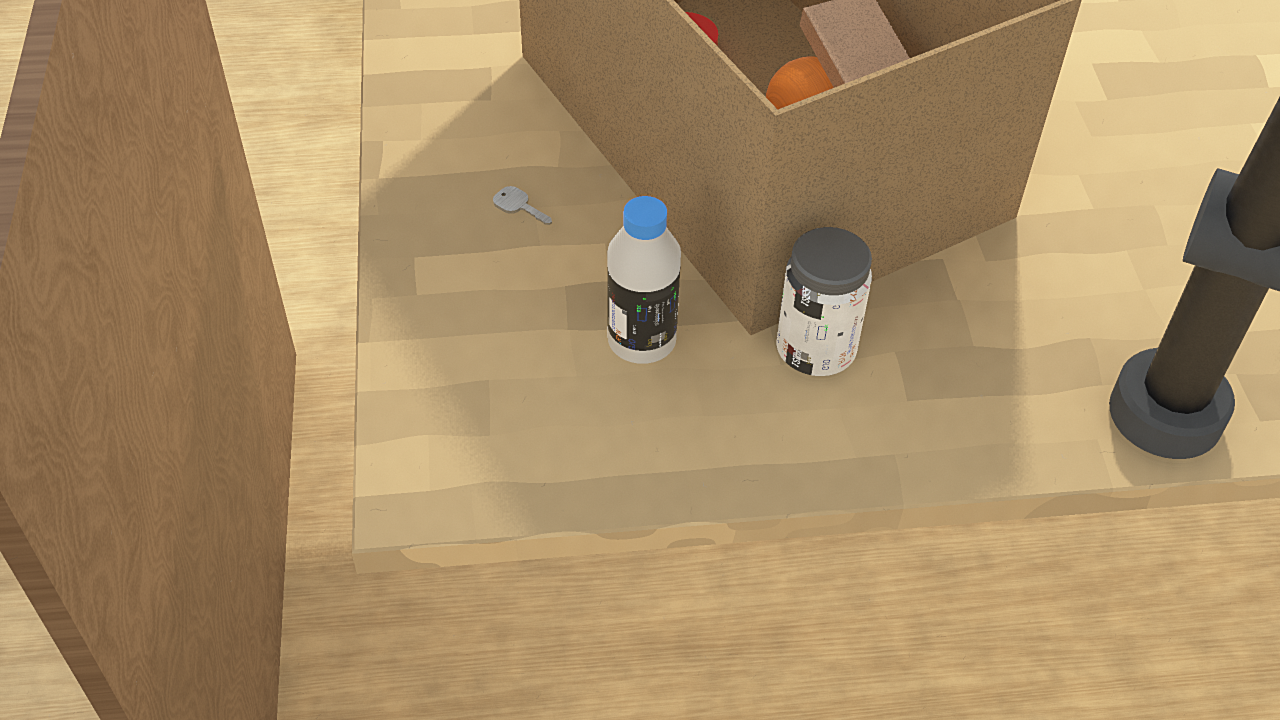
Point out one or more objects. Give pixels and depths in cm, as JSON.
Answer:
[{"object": "key", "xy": [516, 203], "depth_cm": 120.9}, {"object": "jar", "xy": [824, 301], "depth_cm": 103.4}]

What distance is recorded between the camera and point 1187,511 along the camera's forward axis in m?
1.95

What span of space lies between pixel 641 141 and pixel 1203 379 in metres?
0.46

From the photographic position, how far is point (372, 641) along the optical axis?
1.81 meters

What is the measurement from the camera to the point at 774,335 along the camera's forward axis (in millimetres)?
1128

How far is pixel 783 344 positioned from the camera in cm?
109.4

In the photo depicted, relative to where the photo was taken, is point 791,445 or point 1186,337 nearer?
point 1186,337

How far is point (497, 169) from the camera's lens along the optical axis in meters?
1.24

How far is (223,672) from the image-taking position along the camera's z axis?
147.2 cm

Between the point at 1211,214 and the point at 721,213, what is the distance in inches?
13.49

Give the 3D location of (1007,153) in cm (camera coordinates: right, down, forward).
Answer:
(28.3, -15.9, 113.7)

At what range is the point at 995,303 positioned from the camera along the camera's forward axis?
1.15 meters

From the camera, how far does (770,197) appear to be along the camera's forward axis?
40.03 inches

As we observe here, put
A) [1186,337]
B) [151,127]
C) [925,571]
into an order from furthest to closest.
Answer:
[925,571] → [151,127] → [1186,337]

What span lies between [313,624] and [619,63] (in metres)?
0.96

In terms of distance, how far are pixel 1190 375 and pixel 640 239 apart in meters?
0.39

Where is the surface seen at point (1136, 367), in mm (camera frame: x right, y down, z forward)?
(359, 5, 1068)

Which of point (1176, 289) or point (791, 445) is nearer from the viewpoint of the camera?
point (791, 445)
